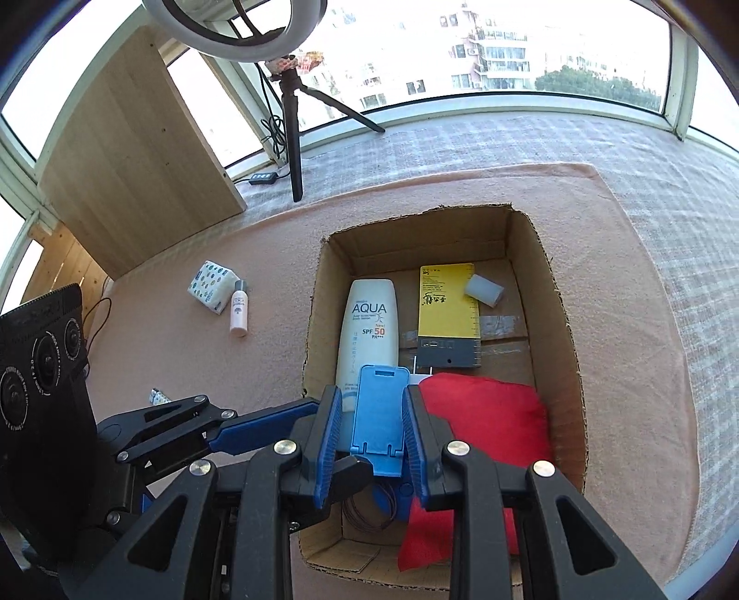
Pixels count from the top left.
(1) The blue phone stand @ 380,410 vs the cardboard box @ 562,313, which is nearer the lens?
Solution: the cardboard box
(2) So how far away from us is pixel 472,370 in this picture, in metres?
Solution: 0.200 metres
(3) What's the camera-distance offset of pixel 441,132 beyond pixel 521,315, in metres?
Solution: 0.151 metres
